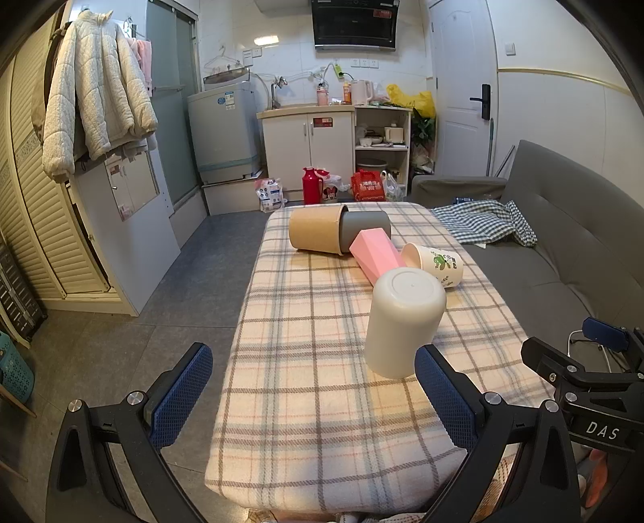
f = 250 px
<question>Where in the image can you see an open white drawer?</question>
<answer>The camera can't see the open white drawer from here.</answer>
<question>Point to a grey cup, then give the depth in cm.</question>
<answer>(363,224), 38.1 cm</answer>
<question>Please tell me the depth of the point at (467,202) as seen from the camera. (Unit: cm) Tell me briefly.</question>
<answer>It's 95.8 cm away.</answer>
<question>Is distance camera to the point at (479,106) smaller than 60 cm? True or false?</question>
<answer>false</answer>
